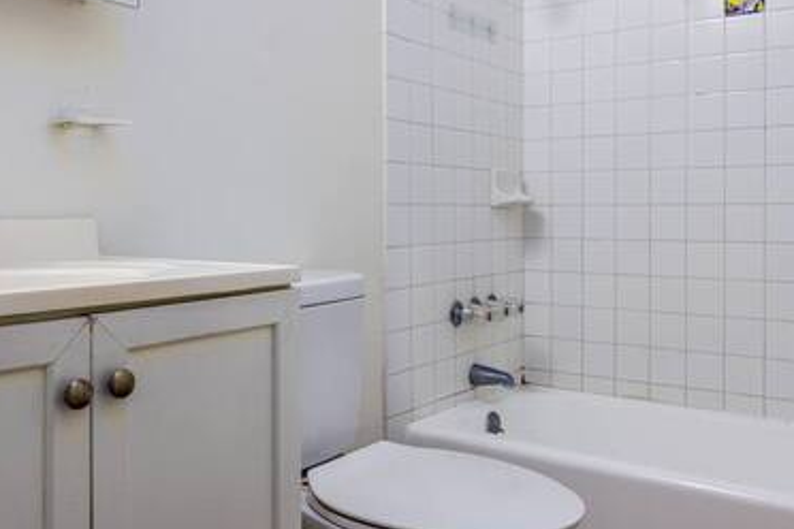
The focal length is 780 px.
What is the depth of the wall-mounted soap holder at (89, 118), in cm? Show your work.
Edge pixels: (49, 122), (129, 120)
Physical span ≈ 13.2 cm
Span in the image = √((129 - 49)² + (122 - 120)²) = 80 px
Depth = focal length · physical span / span in the image = 780 · 13.2 / 80 = 128.7 cm
